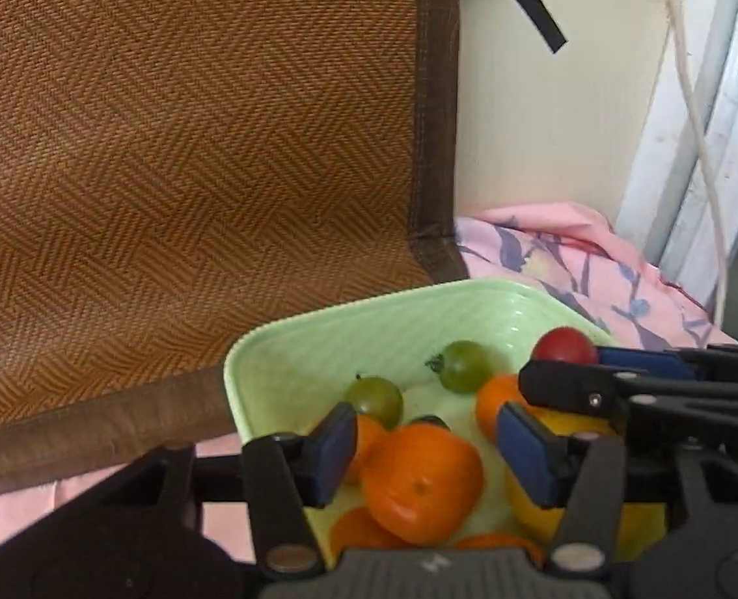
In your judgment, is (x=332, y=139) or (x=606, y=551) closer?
(x=606, y=551)

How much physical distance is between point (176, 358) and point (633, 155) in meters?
0.449

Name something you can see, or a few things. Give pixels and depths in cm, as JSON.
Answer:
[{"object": "round orange mandarin", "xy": [422, 488], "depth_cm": 14.3}]

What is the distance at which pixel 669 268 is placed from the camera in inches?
16.97

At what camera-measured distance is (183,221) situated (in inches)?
9.70

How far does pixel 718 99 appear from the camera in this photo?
1.114 feet

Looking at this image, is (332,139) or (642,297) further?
(642,297)

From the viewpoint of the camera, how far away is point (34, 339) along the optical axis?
0.229 m

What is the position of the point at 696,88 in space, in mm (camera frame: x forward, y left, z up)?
(349, -301, 203)

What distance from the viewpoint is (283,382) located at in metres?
0.220

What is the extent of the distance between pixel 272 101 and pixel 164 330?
0.453 feet

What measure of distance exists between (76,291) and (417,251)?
0.217 m

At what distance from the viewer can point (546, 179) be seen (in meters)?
0.388

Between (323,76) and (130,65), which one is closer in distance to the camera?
(130,65)

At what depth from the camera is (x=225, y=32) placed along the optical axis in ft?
0.668

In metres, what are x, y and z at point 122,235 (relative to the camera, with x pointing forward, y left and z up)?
(0.233, 0.133, 0.034)

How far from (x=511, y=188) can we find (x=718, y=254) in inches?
8.55

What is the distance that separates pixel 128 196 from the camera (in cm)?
22.5
